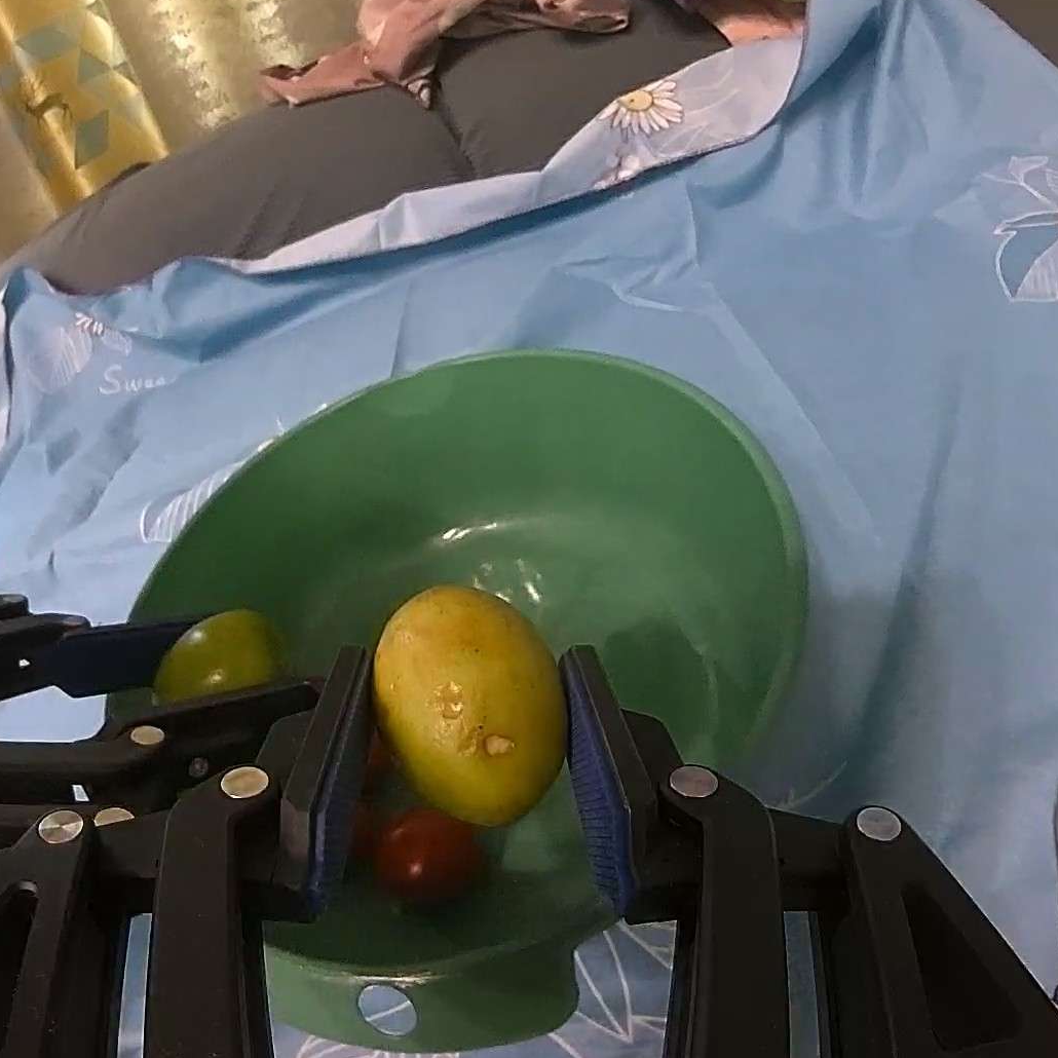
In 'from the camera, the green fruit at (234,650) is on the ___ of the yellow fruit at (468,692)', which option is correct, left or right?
left
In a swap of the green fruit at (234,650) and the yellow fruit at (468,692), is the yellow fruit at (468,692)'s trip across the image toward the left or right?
left
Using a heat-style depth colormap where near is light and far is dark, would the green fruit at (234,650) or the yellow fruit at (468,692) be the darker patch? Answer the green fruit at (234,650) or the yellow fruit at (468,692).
the green fruit
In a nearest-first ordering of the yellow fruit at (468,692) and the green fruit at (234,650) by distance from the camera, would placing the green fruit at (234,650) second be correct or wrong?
correct
